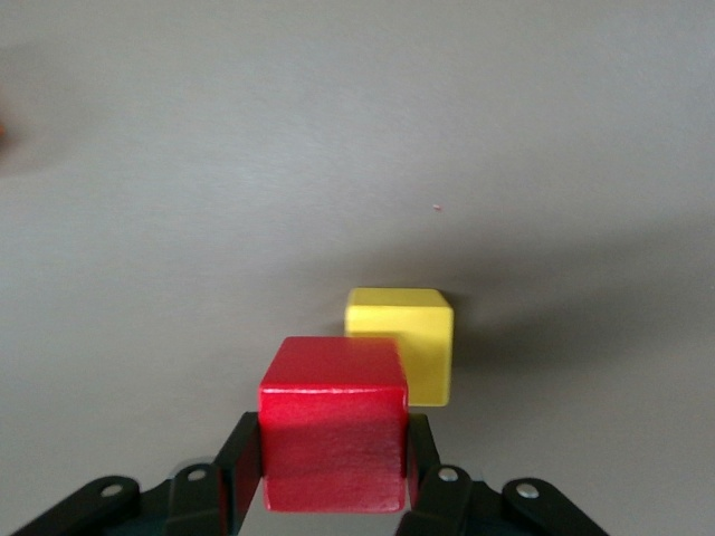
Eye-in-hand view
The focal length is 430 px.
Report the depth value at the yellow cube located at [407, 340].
From the viewpoint of this photo, the yellow cube located at [407, 340] is 196 millimeters away.

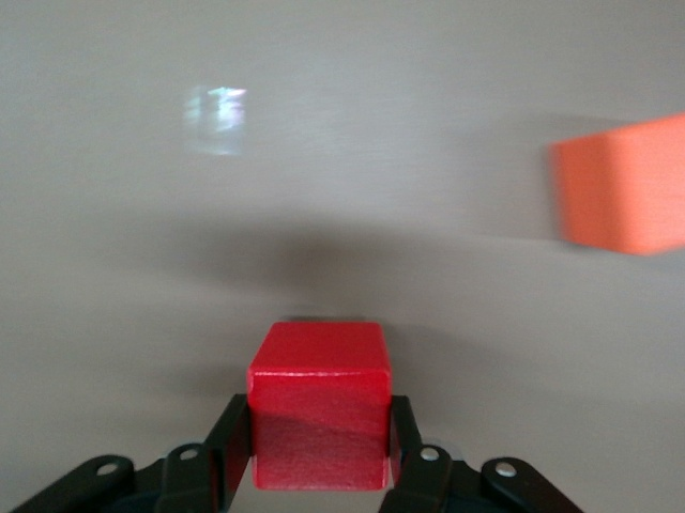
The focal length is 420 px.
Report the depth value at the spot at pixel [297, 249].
From the viewpoint of this photo, the spot at pixel [297, 249] is 198 millimeters away.

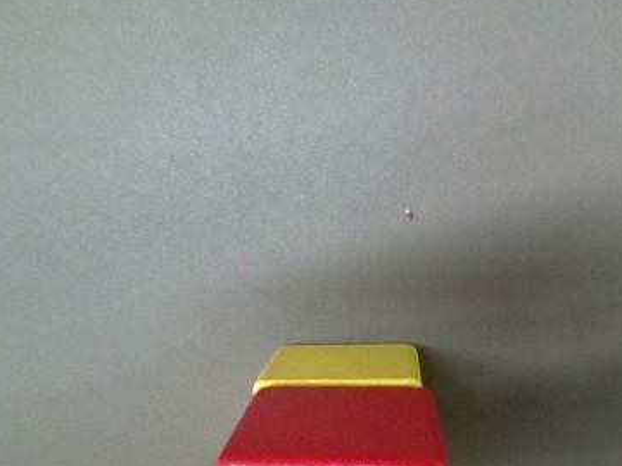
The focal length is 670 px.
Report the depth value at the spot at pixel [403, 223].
From the viewpoint of this photo, the spot at pixel [403, 223] is 222 millimeters away.

